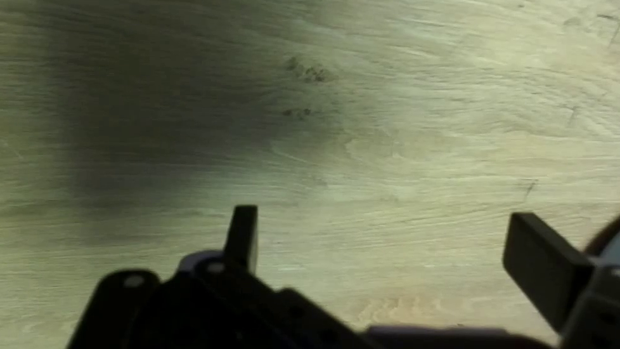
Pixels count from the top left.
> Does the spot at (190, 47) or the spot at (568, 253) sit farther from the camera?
the spot at (190, 47)
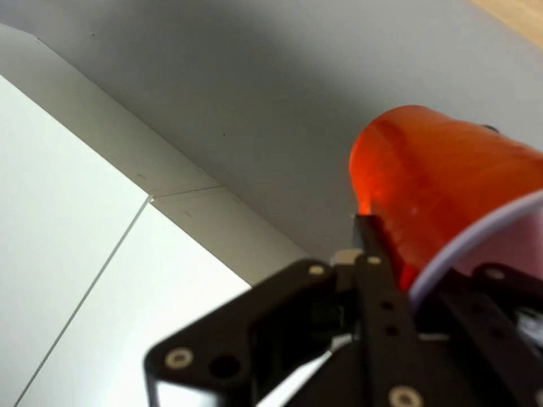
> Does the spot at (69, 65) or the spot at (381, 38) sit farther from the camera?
the spot at (69, 65)
